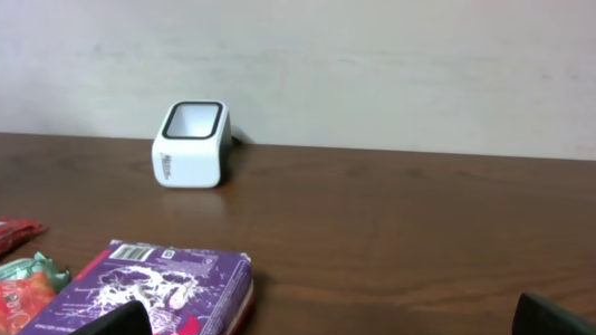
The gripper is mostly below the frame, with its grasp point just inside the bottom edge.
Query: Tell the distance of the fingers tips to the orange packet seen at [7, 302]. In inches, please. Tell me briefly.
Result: 11 in from the fingertips.
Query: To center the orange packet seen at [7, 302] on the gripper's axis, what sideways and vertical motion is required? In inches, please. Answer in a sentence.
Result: You'd move 9 in to the left and 4 in down.
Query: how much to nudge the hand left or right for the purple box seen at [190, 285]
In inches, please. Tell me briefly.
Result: Something like 4 in to the left.
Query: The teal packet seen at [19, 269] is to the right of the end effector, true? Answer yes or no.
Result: no
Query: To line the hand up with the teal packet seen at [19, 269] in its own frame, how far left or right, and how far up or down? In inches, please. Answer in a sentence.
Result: To line the gripper up with the teal packet seen at [19, 269] in its own frame, it should move 10 in to the left and 4 in down.
